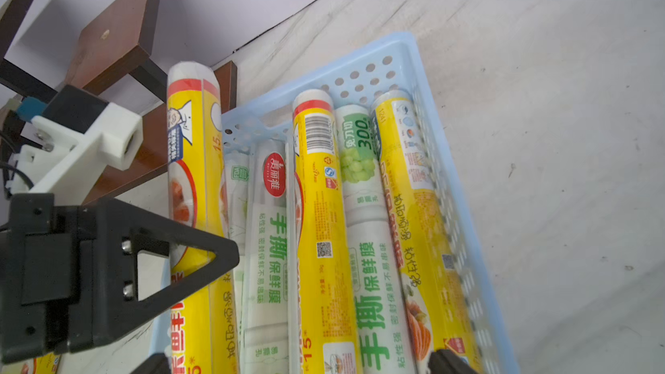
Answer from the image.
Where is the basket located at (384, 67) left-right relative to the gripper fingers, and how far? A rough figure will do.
76 millimeters right
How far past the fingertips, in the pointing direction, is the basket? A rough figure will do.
212 millimeters
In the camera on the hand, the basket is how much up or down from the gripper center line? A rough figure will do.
88 millimeters up
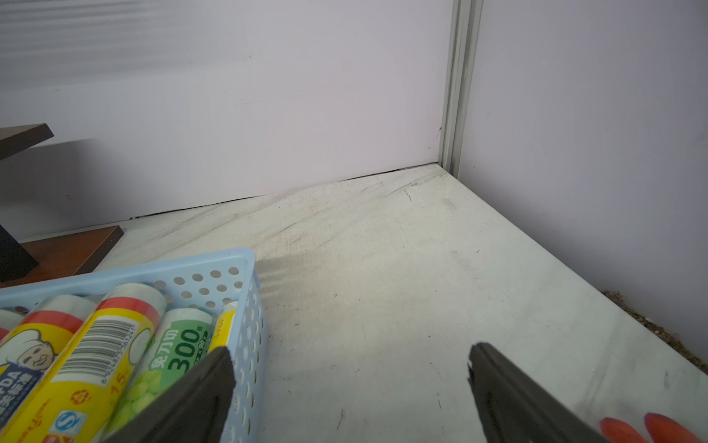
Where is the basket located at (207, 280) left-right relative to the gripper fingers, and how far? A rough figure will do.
124 millimeters left
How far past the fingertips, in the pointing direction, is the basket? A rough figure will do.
105 millimeters
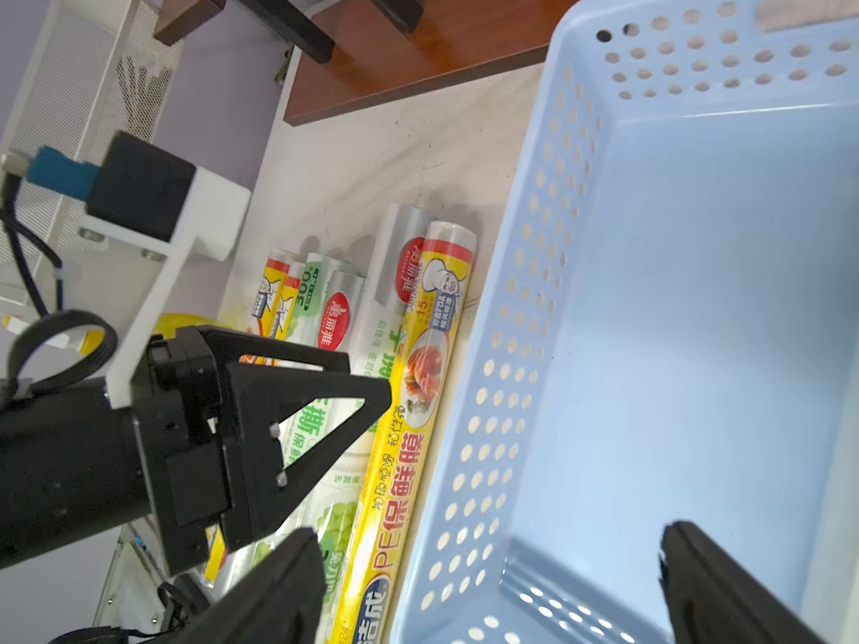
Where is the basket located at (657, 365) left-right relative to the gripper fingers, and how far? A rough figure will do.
97 millimeters right
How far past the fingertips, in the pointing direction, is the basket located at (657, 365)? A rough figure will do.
136 millimeters
